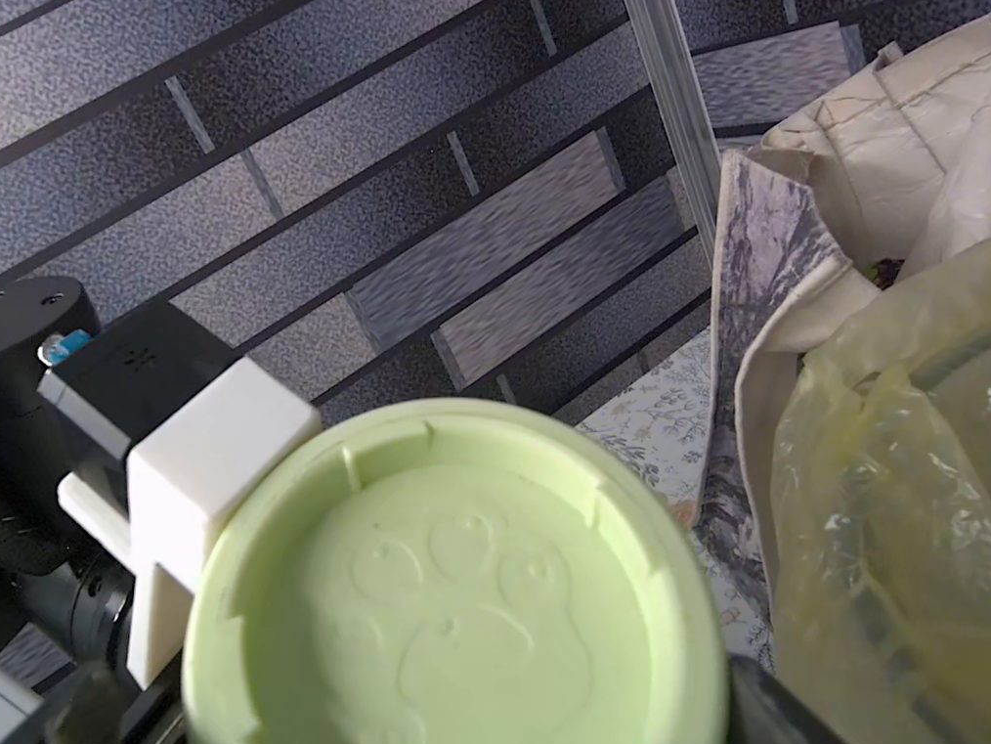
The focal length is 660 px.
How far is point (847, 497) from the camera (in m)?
0.20
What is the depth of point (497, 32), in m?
0.72
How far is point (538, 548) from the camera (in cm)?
10.0
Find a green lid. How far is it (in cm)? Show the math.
Position in the image: (452, 654)
Opposite edges: (186, 652), (722, 652)
Size in the image = 722 - 186 = 536 px
Real size ~ 7.2 cm
Distance = focal length * real size / size in the image = 660 * 7.2 / 536 = 8.9 cm
